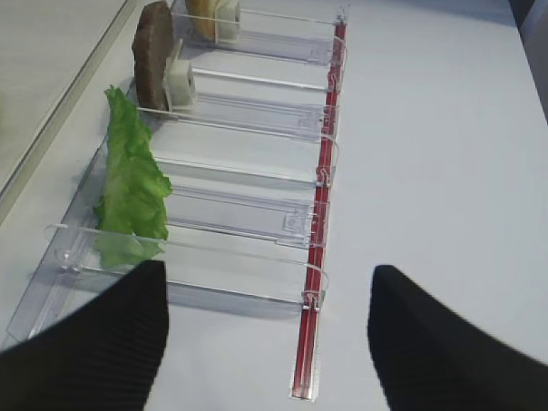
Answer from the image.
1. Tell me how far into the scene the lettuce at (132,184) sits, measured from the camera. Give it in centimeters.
I'd say 26.6 cm.
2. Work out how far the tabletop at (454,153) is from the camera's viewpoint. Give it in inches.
The depth is 15.3 in.
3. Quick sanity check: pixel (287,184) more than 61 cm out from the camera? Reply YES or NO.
NO
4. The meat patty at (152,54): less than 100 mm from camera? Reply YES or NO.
NO
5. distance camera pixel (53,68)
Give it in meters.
It's 0.421 m away.
